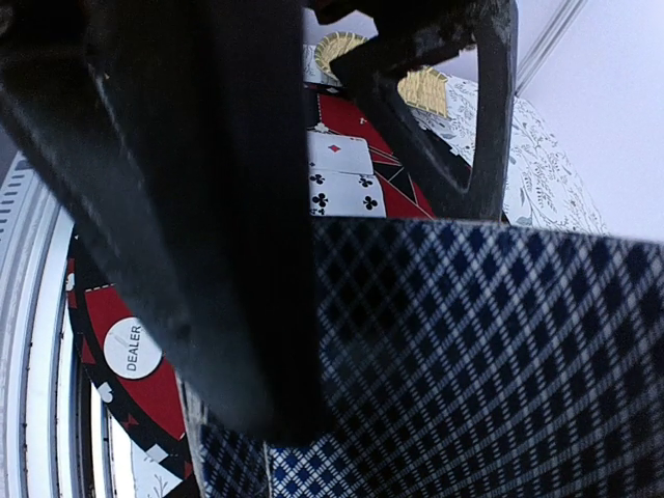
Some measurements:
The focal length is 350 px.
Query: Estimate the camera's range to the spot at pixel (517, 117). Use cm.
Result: 59.5cm.
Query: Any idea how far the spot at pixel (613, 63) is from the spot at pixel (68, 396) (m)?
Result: 0.880m.
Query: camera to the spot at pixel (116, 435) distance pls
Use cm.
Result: 19.4cm.
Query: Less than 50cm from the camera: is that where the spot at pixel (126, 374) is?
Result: Yes.
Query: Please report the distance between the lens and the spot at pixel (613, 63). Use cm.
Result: 44.8cm.
